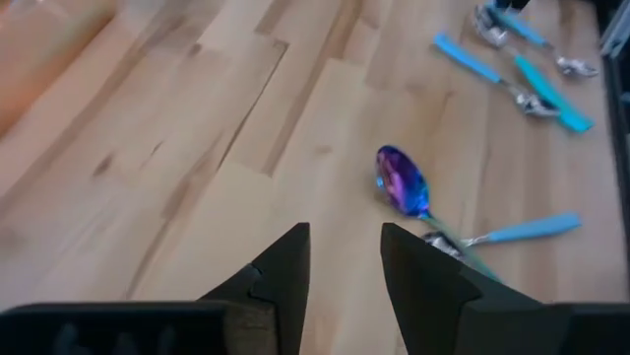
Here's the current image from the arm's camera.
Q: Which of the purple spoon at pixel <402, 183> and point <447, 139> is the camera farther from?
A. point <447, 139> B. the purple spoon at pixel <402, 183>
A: A. point <447, 139>
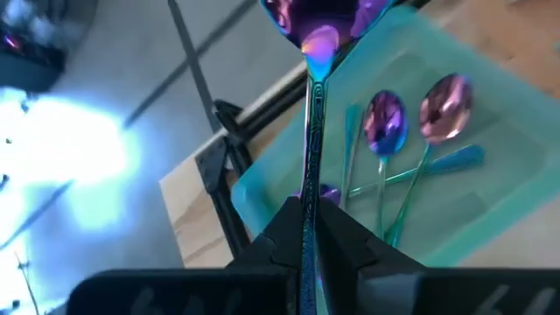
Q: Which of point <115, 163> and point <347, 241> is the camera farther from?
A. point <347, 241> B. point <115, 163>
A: B. point <115, 163>
